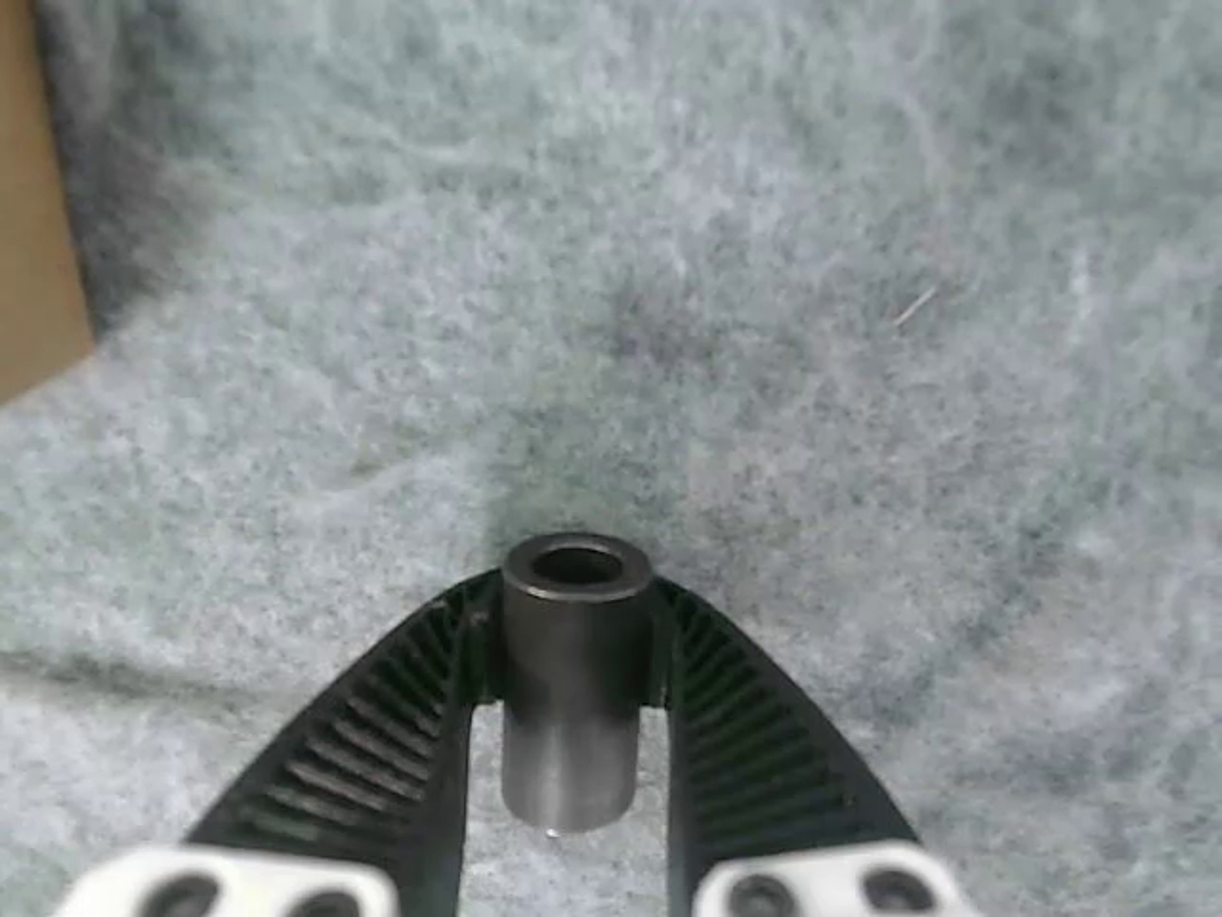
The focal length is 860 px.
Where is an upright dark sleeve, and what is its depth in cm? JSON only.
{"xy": [575, 698], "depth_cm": 10.7}
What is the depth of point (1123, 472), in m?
0.114
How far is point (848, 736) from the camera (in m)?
0.130
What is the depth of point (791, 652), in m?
0.126
